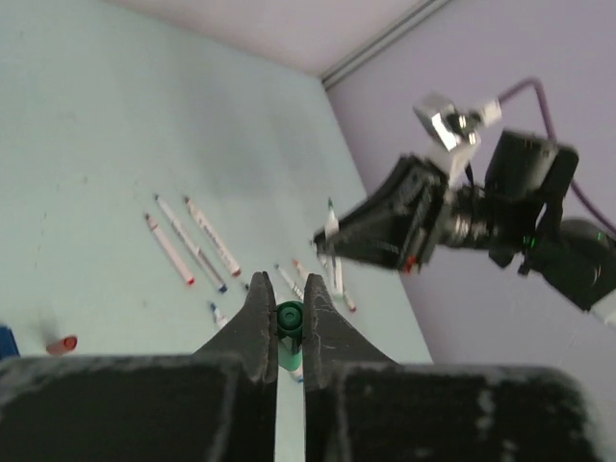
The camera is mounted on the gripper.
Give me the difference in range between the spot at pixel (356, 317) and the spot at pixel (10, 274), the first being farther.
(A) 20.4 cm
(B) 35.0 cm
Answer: B
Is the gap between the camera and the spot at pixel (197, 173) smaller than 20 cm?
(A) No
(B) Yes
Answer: A
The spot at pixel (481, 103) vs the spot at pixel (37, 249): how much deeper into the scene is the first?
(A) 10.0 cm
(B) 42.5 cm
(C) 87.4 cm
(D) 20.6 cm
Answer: B
